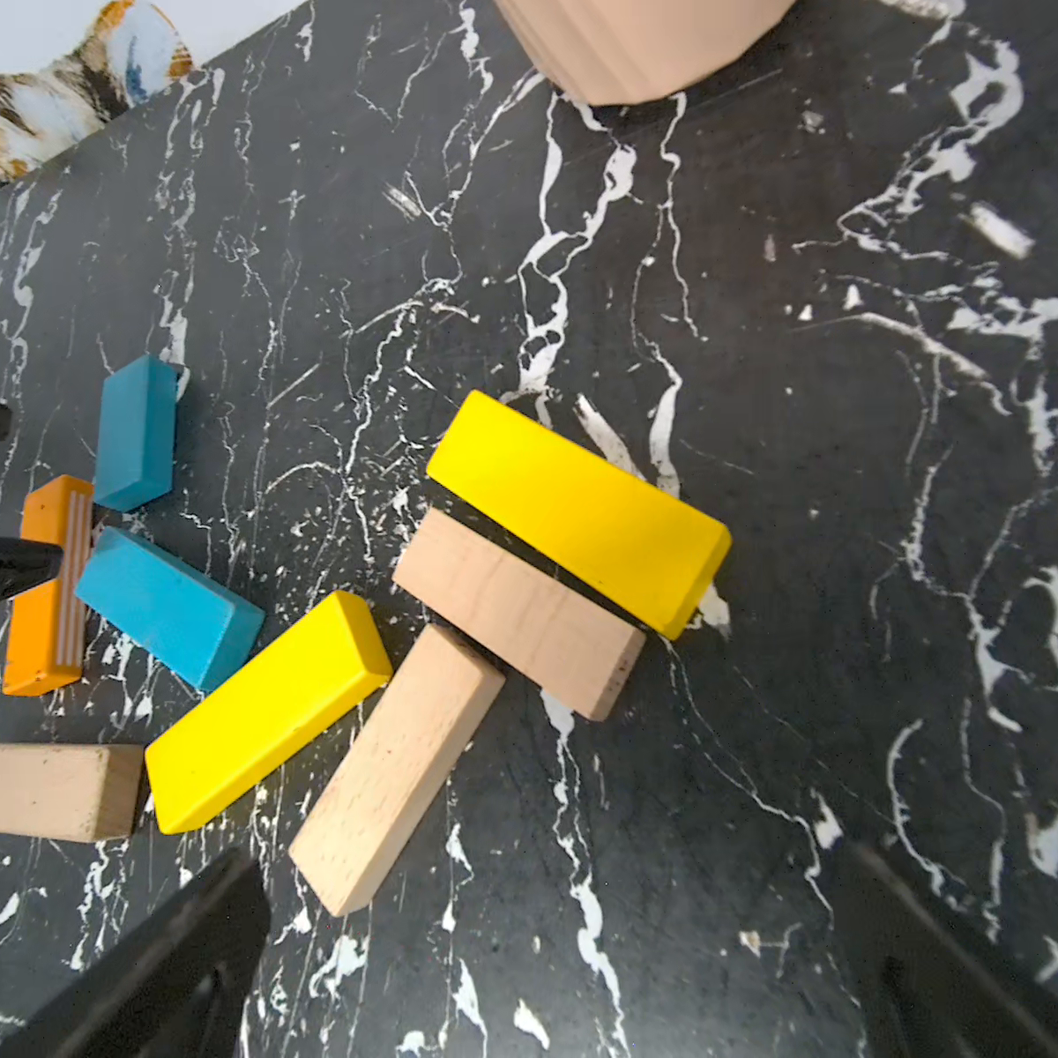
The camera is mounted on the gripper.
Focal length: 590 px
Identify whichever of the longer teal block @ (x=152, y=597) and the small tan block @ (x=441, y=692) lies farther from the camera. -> the longer teal block
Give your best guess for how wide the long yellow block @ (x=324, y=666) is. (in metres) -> 0.032 m
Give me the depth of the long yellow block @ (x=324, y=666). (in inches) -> 7.3 in
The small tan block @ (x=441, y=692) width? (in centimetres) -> 2.8 cm
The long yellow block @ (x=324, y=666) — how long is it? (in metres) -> 0.093 m
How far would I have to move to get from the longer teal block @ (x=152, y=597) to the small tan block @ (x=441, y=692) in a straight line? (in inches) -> 5.3 in
